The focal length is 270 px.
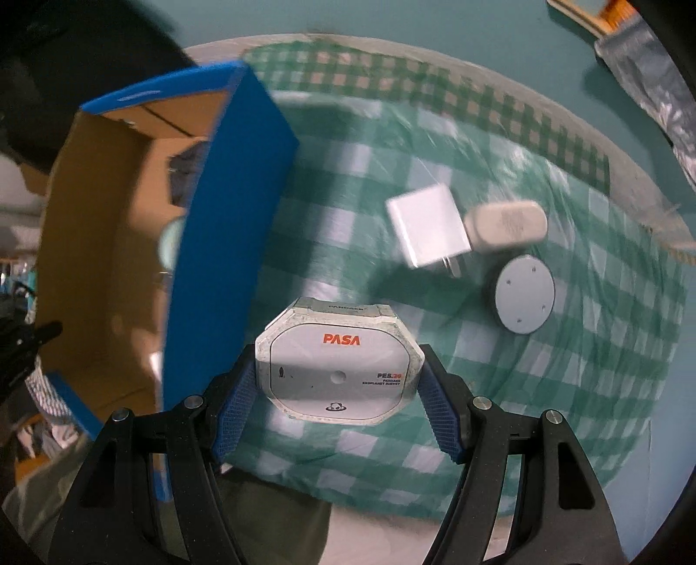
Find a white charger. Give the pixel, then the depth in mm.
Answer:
[429,230], 181 mm

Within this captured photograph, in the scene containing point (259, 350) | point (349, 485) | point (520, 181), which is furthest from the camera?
point (349, 485)

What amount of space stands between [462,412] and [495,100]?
2.364 feet

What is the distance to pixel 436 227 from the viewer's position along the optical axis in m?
0.180

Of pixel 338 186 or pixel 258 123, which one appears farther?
pixel 338 186

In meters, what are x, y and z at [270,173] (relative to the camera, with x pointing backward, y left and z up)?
(-0.190, 0.051, 0.082)

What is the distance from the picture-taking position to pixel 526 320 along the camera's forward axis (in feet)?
0.554

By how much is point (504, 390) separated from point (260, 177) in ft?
0.893

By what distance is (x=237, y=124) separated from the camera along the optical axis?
0.424ft

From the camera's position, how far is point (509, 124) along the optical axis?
464 mm

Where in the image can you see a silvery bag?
(648, 74)

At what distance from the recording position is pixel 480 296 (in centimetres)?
20.0

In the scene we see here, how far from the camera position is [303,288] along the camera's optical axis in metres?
0.221

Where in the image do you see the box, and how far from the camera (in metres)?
[226,244], 0.162 metres

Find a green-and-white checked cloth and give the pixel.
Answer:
(587, 370)

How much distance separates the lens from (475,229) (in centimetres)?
17.8

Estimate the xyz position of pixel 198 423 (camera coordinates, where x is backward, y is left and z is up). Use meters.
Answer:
(-0.067, 0.043, -0.045)

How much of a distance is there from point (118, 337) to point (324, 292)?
0.280 m

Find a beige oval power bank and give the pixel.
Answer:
(507,226)

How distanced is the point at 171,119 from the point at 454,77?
2.090 ft

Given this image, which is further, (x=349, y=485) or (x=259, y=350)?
(x=349, y=485)

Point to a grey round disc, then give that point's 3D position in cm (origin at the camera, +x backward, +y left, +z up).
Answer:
[524, 300], at (-16.8, -14.3, -1.5)

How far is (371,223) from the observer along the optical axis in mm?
212
